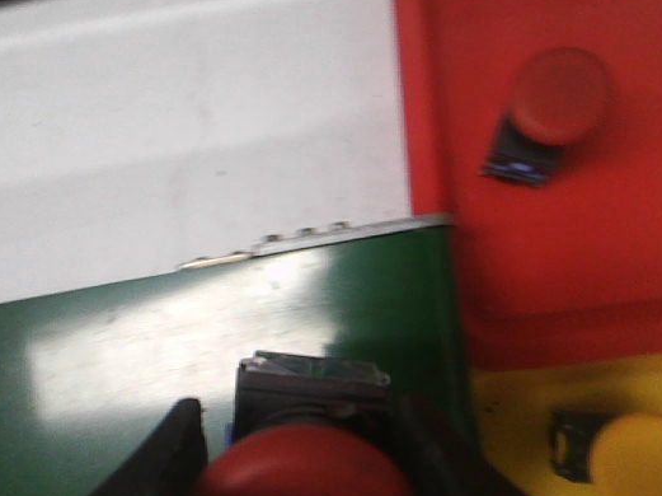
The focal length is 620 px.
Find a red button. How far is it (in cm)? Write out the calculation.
Location: (562, 90)
Edges: (560, 48), (560, 144)
Size in pixels = 144 - 48 = 96 px
Actual size ~ 3.6 cm
Depth = focal length * actual size / size in pixels = 620 * 3.6 / 96 = 23.2 cm
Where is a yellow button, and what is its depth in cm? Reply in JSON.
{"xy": [647, 461], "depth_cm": 22.0}
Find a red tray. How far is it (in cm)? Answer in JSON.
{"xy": [585, 266], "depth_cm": 30.0}
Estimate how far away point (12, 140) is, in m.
0.347
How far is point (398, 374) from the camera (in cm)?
23.9
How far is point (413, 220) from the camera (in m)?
0.244
